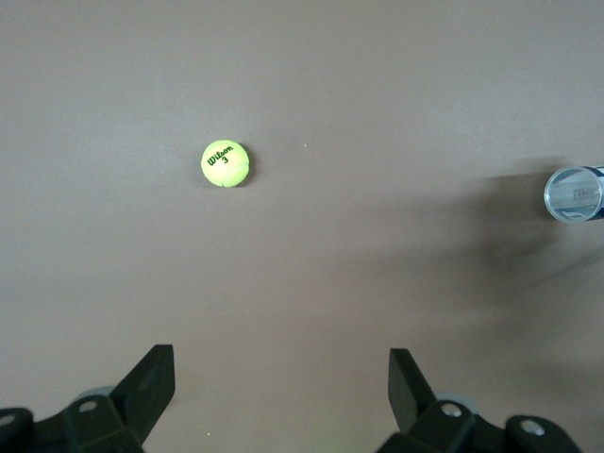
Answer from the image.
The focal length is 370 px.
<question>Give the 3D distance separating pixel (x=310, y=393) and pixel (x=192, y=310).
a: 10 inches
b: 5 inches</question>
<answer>a</answer>
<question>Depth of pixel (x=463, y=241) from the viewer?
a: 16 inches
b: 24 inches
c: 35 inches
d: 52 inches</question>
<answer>b</answer>
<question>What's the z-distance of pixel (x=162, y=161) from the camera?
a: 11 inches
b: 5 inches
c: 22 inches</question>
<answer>c</answer>
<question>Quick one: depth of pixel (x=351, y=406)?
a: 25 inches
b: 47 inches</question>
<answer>a</answer>
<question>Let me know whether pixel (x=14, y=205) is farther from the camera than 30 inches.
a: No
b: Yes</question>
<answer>a</answer>
